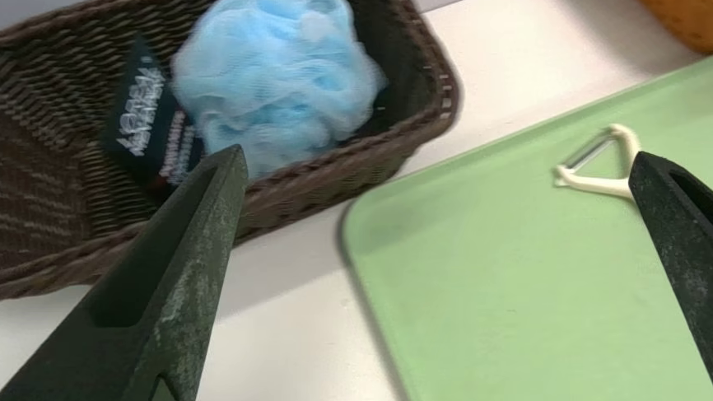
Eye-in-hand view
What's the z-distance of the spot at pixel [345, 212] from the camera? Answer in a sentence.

From the viewpoint of this photo, the spot at pixel [345, 212] is 15.2 in away.

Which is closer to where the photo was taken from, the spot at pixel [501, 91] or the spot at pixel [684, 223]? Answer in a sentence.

Of the two, the spot at pixel [501, 91] and the spot at pixel [684, 223], the one nearest the camera is the spot at pixel [684, 223].

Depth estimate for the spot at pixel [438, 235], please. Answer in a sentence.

The distance from the camera to the spot at pixel [438, 235] comes out to 14.4 in.

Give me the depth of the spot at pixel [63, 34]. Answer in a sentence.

Seen from the camera, the spot at pixel [63, 34] lies at a depth of 14.6 in.

